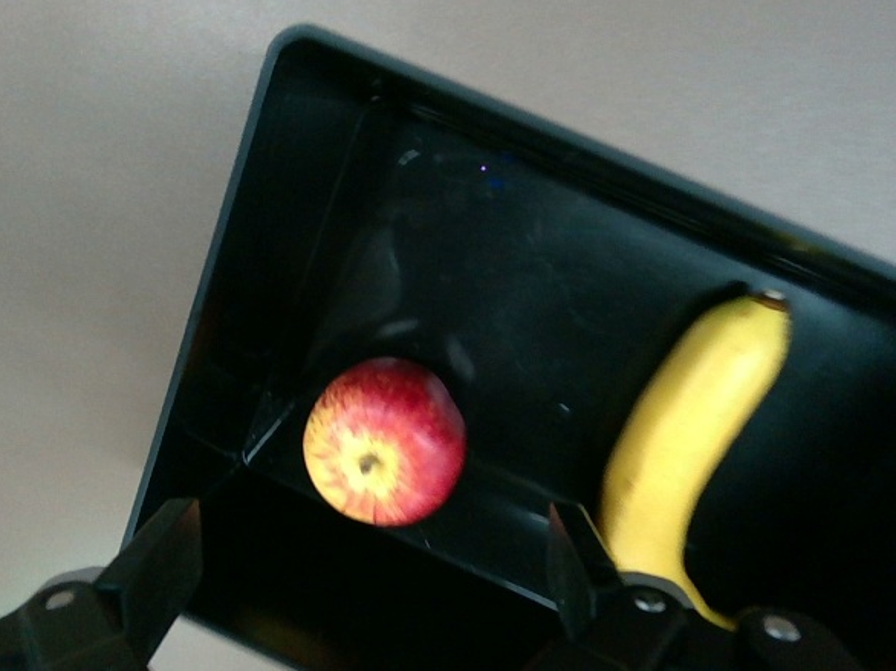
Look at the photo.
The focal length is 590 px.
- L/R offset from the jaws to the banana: Right: 141 mm.
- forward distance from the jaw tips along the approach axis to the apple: 89 mm.
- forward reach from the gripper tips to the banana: 87 mm.
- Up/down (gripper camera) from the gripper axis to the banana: Up.
